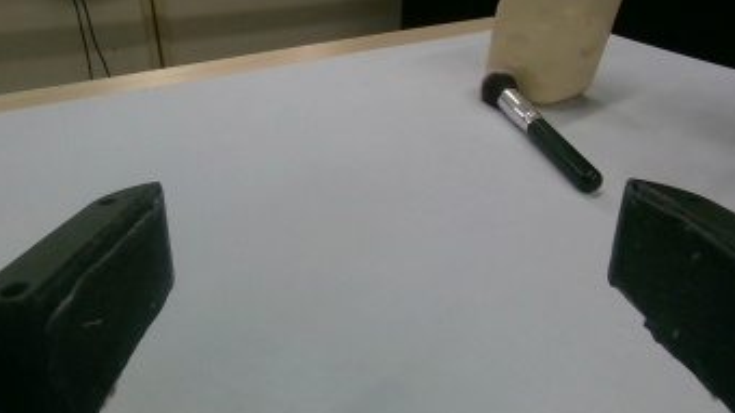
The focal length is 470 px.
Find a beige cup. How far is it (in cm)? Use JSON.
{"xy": [554, 11], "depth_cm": 38.2}
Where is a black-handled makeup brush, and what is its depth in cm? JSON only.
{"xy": [500, 96], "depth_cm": 41.1}
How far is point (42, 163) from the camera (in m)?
0.315
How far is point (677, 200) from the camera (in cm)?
7.8
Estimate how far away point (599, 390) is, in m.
0.194
